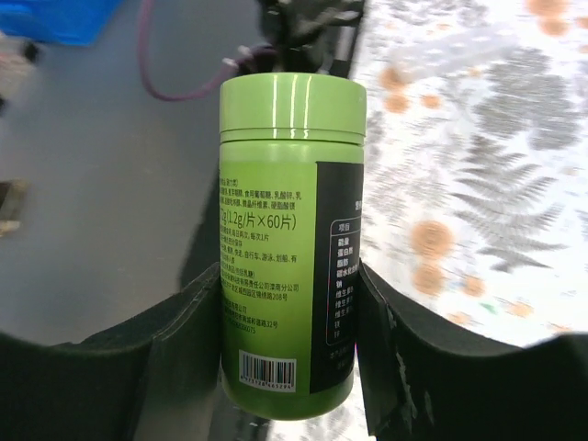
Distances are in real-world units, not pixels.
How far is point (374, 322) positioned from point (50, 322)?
40.6 cm

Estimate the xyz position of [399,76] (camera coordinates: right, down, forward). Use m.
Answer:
(0.130, -0.183, 0.444)

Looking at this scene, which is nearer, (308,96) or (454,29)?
(308,96)

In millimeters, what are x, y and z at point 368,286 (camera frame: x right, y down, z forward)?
(24, 20, 117)

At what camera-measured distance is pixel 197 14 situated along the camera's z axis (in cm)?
56.6

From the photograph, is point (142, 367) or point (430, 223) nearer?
point (142, 367)

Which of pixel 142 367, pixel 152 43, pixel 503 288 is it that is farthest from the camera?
pixel 152 43

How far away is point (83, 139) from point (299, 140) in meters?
0.499

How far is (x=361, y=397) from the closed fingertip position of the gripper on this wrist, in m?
0.211

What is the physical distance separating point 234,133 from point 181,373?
6.7cm

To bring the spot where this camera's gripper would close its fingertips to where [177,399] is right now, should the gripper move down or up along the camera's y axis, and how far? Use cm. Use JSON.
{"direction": "down", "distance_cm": 2.2}

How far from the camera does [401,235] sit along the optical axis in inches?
14.15

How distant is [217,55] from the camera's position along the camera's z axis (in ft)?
1.696

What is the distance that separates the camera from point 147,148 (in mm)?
466

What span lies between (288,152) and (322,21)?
0.344 metres

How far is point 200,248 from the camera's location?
391 mm

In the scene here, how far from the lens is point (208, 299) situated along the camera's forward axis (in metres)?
0.110

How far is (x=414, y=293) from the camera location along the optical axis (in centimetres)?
33.4

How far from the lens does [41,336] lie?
379 millimetres

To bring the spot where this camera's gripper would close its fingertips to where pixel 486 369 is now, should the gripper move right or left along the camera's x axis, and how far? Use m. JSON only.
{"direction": "right", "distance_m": 0.026}

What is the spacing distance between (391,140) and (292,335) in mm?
344

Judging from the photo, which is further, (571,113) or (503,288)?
(571,113)

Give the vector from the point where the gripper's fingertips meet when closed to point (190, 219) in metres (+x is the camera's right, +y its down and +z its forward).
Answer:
(-0.116, -0.025, 0.260)

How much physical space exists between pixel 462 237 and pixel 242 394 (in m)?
0.297

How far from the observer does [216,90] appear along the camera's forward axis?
1.599 feet

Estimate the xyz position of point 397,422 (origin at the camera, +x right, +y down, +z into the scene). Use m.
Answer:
(0.025, 0.048, 0.086)

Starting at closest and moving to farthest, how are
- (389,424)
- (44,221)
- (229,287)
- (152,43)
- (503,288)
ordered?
(389,424), (229,287), (503,288), (44,221), (152,43)
